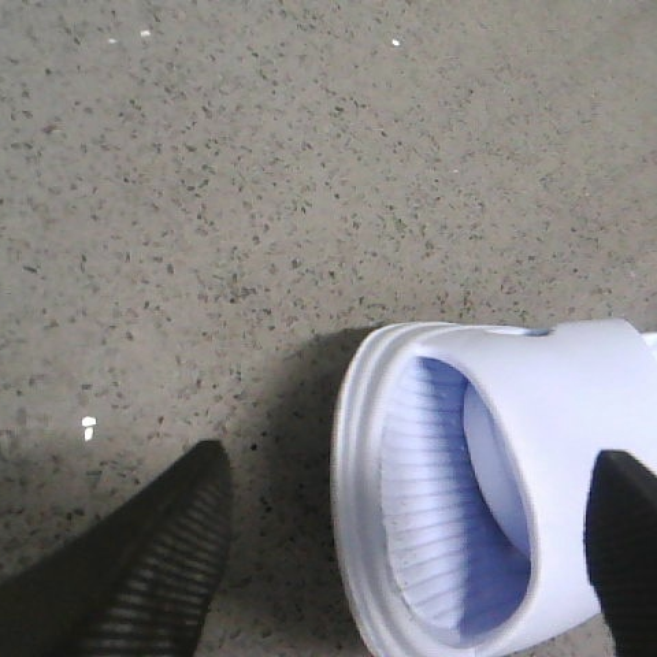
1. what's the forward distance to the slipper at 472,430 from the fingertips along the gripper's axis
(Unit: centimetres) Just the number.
7
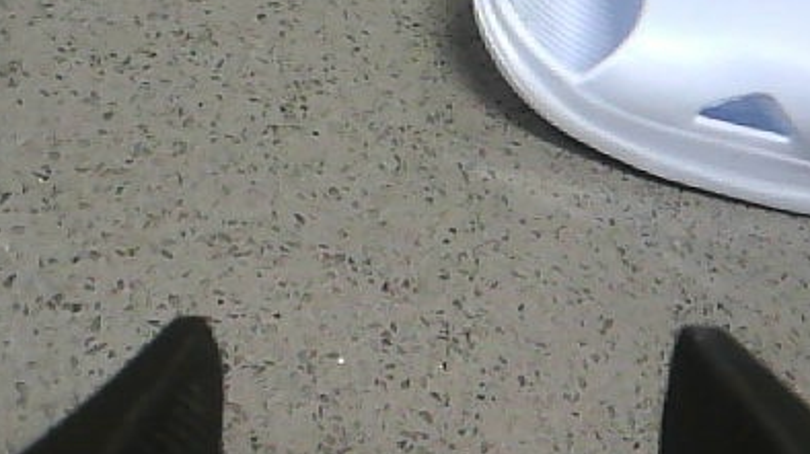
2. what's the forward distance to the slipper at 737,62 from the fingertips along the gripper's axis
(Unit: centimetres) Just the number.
18
